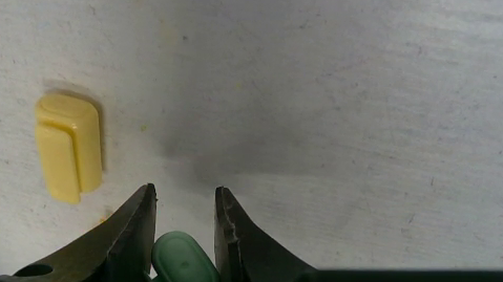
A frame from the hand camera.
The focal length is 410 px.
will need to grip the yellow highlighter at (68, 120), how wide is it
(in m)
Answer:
0.022 metres
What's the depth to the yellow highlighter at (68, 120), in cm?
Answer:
14.5 centimetres
